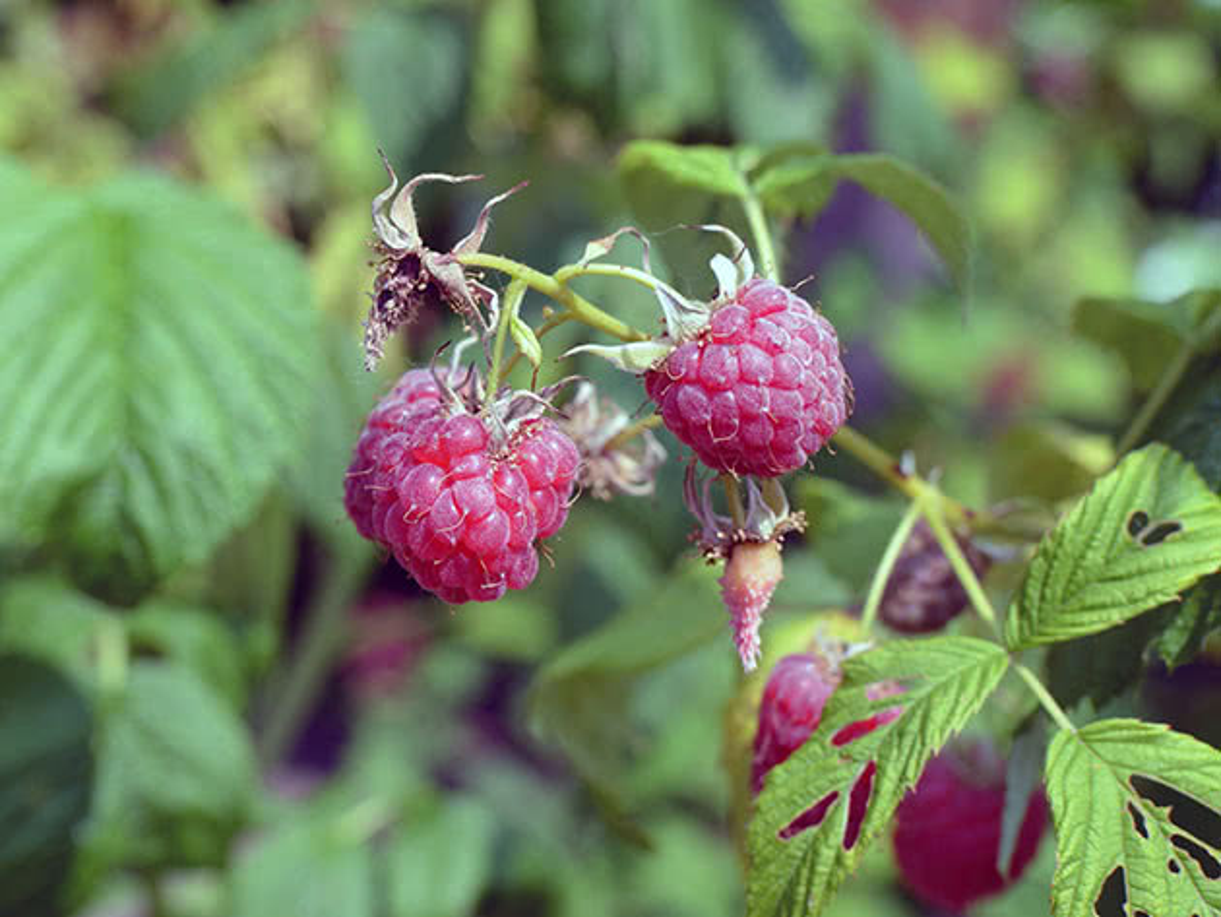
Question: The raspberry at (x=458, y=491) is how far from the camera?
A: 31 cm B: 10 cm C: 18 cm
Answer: C: 18 cm

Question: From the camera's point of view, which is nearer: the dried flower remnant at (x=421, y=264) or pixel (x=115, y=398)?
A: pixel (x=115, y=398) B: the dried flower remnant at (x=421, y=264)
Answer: B: the dried flower remnant at (x=421, y=264)

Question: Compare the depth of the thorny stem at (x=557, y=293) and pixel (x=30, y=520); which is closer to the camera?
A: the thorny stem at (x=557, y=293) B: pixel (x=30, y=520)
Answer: A: the thorny stem at (x=557, y=293)

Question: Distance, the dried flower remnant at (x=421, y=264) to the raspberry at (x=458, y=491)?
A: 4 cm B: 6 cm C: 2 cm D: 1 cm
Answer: C: 2 cm

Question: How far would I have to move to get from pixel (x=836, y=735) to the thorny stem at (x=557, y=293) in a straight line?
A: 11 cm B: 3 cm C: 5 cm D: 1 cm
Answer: C: 5 cm

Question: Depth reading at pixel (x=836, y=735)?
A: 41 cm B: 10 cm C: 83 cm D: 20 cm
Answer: D: 20 cm

